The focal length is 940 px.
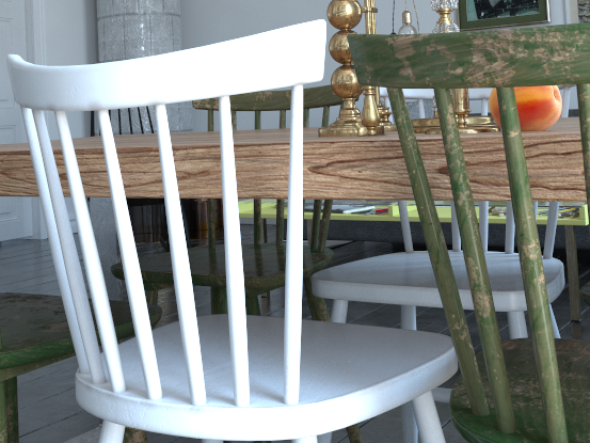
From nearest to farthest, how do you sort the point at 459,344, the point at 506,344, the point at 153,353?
the point at 459,344 < the point at 153,353 < the point at 506,344

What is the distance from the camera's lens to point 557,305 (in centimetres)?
367

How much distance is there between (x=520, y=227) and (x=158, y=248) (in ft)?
16.1

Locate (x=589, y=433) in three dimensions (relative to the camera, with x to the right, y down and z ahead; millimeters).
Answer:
(268, 190, 932)

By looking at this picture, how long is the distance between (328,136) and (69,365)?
186cm

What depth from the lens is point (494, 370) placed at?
36.4 inches

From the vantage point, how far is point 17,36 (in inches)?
241

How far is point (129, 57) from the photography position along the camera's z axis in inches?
250

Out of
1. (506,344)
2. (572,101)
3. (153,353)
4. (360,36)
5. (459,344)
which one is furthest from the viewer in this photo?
(572,101)

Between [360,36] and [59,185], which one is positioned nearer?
[360,36]

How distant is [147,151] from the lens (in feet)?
3.72

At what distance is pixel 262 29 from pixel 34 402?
4.29 m

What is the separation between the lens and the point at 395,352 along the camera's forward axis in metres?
1.25

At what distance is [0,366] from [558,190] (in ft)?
2.62

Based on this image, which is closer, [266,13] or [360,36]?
[360,36]

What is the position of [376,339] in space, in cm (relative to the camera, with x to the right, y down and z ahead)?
(11, 16, 132)

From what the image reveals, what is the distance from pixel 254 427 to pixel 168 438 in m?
1.35

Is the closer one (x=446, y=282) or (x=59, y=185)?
(x=446, y=282)

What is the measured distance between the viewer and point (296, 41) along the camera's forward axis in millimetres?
933

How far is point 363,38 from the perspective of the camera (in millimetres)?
907

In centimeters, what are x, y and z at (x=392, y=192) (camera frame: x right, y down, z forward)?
(10, -3, 98)

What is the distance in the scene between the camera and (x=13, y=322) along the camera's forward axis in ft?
4.91

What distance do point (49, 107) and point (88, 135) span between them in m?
5.81
